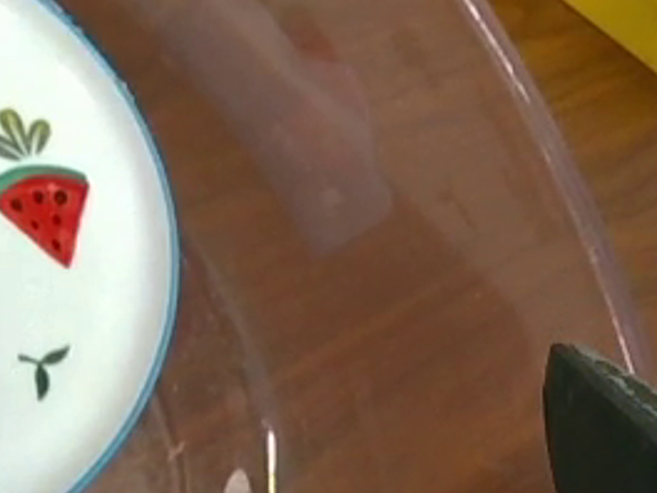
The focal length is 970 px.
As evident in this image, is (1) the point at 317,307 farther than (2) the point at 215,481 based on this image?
Yes

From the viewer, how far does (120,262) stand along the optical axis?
1.052 ft

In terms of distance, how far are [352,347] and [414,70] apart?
155mm

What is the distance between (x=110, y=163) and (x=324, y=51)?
8.3cm

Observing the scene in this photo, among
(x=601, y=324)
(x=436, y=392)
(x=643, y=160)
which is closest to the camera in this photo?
(x=601, y=324)

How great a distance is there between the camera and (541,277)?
0.29 metres

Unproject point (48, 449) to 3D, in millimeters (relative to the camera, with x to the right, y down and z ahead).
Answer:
(-83, 60, 287)

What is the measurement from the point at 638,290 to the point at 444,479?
18.0 cm

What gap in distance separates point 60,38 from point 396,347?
0.20m

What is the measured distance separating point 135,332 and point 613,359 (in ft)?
0.48

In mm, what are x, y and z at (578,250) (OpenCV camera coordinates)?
(71, 1, 276)

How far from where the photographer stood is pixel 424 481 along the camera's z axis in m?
0.42

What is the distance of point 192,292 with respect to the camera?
383 millimetres

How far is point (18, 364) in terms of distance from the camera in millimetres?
292

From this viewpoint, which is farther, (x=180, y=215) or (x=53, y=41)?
(x=180, y=215)

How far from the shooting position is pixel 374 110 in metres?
0.31

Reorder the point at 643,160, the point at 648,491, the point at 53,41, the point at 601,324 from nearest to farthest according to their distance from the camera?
the point at 648,491
the point at 601,324
the point at 53,41
the point at 643,160

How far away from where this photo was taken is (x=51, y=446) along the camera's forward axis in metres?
0.29

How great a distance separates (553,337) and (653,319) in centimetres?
27.0

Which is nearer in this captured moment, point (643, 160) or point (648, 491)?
point (648, 491)

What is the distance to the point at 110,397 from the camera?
0.30 metres

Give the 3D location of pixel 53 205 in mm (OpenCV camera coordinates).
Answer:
(-90, -13, 315)

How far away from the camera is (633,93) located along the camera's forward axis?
58.8 centimetres
